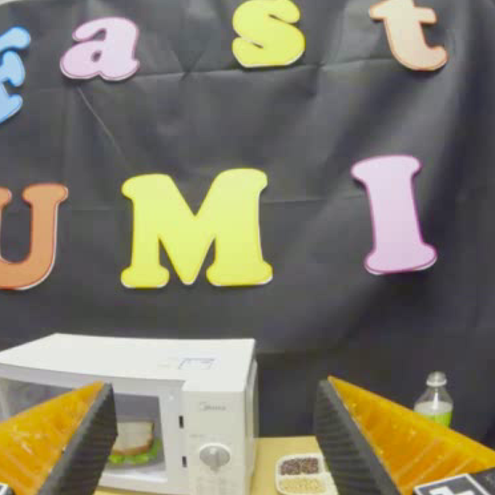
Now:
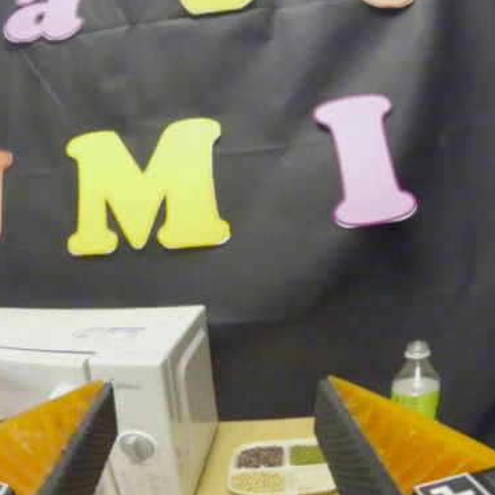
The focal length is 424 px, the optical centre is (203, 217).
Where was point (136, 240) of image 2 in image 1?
[186, 276]
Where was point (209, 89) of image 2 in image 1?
[257, 141]
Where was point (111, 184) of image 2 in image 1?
[164, 224]
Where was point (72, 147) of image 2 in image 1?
[127, 186]
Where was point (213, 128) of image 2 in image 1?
[260, 178]
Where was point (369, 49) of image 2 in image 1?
[403, 110]
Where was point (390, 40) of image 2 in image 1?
[422, 101]
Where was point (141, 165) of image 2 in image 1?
[193, 209]
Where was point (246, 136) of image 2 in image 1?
[290, 187]
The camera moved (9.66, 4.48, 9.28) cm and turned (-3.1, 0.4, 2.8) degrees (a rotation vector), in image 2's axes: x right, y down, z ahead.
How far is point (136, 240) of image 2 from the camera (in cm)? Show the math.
In image 1: (186, 276)
Lens distortion: too large to triangulate
Estimated depth ≈ 79.4 cm
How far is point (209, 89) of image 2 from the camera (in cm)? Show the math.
In image 1: (257, 141)
Lens distortion: too large to triangulate
Estimated depth ≈ 81.5 cm
